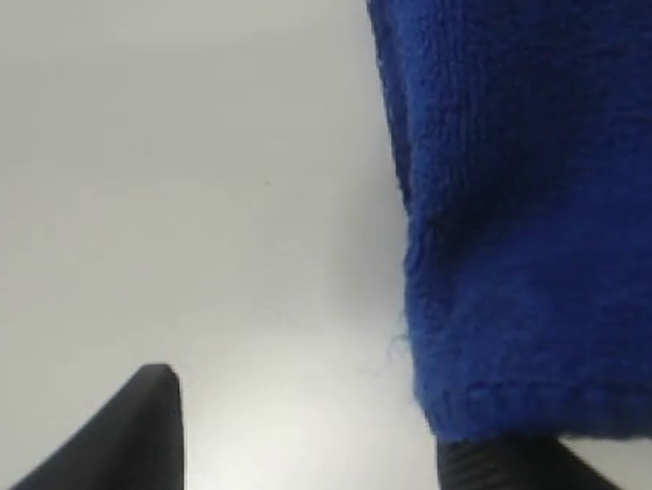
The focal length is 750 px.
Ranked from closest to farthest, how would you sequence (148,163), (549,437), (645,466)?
1. (549,437)
2. (645,466)
3. (148,163)

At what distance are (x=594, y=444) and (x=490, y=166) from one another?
58 mm

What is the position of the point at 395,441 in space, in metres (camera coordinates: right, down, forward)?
(0.015, 0.043, 0.169)

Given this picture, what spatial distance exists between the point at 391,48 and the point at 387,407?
0.253ft

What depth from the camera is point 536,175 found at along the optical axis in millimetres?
131

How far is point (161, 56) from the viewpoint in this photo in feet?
0.56

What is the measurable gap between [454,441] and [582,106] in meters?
0.06

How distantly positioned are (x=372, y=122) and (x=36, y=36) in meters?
0.10

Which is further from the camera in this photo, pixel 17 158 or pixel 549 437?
pixel 17 158

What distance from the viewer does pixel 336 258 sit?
0.16m

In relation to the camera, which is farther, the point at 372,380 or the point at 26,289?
the point at 26,289

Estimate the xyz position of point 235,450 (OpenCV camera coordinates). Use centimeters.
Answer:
(-2.3, 5.2, 19.4)

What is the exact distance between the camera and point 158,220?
0.19 m

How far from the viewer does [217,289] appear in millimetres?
183

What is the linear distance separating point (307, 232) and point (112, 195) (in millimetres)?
58

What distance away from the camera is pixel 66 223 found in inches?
7.97

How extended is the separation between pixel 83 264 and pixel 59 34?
0.06 metres

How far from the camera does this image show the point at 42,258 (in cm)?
21.1

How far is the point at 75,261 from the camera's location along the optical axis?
20.5cm

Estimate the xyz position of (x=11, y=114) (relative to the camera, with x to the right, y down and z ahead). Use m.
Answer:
(-0.085, -0.035, 0.202)

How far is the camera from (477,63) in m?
0.13

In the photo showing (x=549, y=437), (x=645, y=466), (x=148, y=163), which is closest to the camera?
(x=549, y=437)
